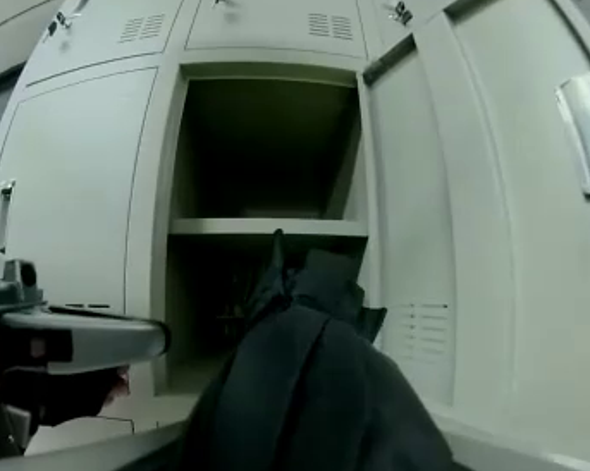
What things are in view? Lockers, open door, shelf, dark fabric item, mechanical part
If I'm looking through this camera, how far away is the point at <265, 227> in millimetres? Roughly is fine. 333 millimetres
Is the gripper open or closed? Can't tell from this view
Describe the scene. A pale metal locker stands with its door swung open to the right, showing two dark compartments split by a shelf. A dark, folded fabric item is in front of the lower compartment. Part of a grey and black mechanical device shows at the left edge.
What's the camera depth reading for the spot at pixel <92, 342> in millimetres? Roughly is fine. 116 millimetres
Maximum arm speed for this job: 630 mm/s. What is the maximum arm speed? 630 mm/s
